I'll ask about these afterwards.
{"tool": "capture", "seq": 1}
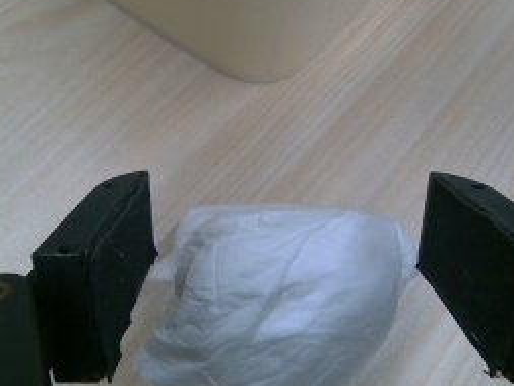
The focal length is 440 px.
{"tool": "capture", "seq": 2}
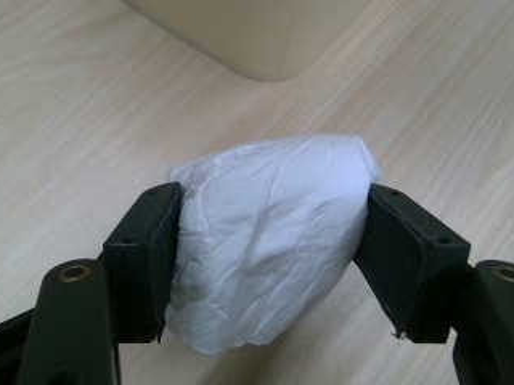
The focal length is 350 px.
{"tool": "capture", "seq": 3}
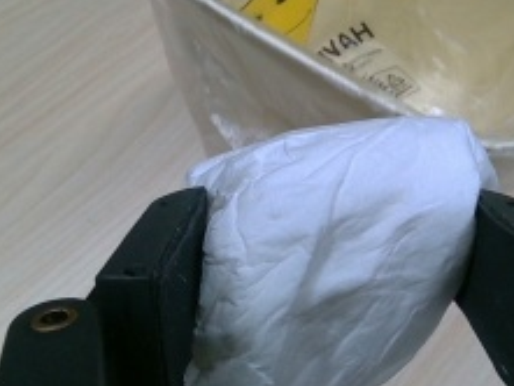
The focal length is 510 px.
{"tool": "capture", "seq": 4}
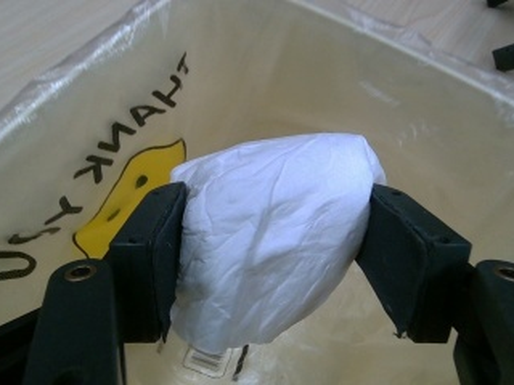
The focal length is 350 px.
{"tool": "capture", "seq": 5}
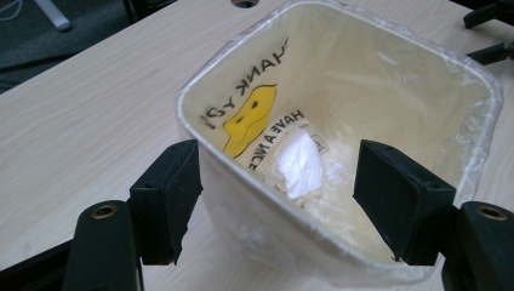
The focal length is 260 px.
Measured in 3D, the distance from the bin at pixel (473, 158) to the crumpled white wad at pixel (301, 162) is seventeen centimetres.
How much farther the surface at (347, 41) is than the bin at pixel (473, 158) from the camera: eight centimetres.
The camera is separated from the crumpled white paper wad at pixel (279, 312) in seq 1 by nine centimetres.
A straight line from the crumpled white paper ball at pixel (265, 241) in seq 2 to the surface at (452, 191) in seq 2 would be ten centimetres long.
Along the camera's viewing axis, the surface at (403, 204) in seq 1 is sixteen centimetres out.
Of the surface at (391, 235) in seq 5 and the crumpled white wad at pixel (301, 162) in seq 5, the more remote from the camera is the crumpled white wad at pixel (301, 162) in seq 5.
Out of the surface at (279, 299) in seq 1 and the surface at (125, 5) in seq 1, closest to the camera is the surface at (279, 299) in seq 1.
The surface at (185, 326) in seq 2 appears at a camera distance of nine centimetres.
